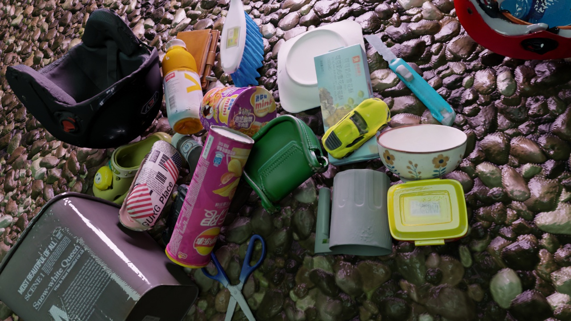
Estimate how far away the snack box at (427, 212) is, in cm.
52.4
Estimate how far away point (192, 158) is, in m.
0.697
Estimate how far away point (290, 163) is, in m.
0.594
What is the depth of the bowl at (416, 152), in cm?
55.4
